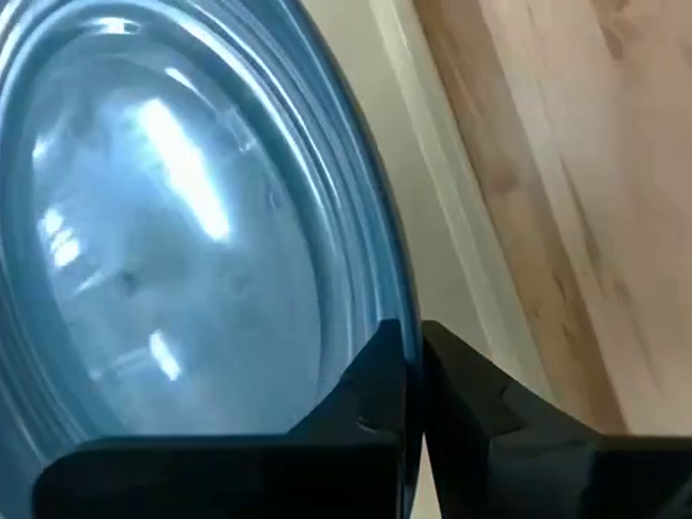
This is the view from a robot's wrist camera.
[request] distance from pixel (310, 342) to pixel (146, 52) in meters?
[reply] 0.10
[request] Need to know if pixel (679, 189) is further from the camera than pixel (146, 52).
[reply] Yes
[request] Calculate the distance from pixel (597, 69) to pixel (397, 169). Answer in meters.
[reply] 0.10
